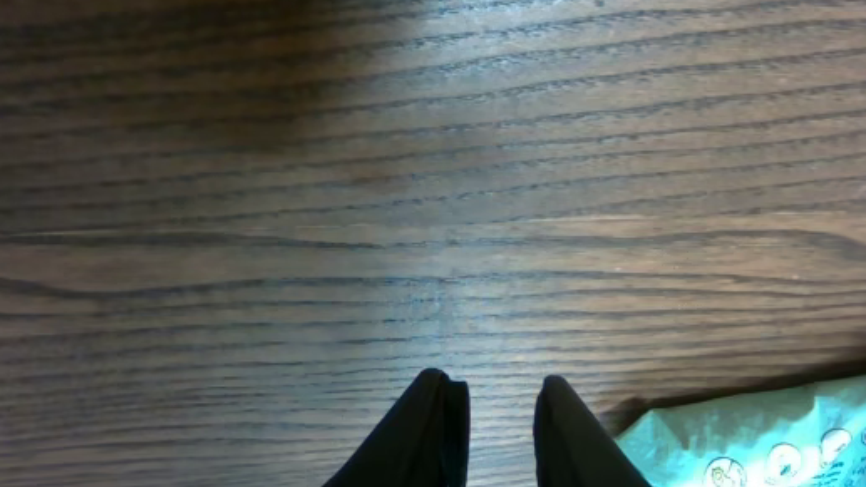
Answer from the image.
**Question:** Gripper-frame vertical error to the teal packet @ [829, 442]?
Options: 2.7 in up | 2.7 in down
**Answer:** 2.7 in down

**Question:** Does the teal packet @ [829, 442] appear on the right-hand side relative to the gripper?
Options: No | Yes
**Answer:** Yes

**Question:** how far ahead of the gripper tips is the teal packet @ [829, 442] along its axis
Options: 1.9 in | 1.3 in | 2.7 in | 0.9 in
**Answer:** 1.9 in

